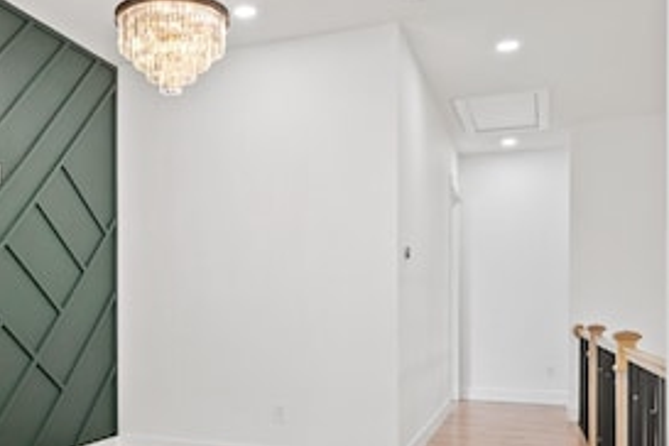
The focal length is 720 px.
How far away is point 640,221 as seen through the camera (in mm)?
7693

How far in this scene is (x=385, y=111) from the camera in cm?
506

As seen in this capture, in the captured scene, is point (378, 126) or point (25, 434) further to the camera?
point (378, 126)

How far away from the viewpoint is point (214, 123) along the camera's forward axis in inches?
213

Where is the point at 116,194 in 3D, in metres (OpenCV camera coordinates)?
(-1.70, -0.22, 5.47)

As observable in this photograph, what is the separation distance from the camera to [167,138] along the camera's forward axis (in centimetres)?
549

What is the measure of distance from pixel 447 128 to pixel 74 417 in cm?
473

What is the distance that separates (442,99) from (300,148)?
215cm

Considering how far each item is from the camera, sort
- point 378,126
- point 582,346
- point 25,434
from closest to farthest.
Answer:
point 25,434 < point 378,126 < point 582,346

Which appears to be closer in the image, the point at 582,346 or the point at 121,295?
the point at 121,295

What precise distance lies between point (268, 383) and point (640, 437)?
2.43 metres

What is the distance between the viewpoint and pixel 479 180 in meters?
9.39

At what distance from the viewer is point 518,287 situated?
910cm

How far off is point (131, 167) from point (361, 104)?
5.95ft

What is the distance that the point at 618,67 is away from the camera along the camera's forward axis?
626 centimetres

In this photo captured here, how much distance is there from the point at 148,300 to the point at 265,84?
1.81 meters

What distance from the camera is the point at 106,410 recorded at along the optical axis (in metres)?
5.13

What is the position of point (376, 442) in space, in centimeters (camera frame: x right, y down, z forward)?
(26, 147, 480)

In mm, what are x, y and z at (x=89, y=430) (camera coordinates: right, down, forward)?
(-1775, 1497, 4887)

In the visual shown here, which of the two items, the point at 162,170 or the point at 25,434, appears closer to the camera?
the point at 25,434

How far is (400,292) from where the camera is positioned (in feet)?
16.5

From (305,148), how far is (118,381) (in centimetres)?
224

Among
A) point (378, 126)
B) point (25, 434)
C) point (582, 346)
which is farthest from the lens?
point (582, 346)
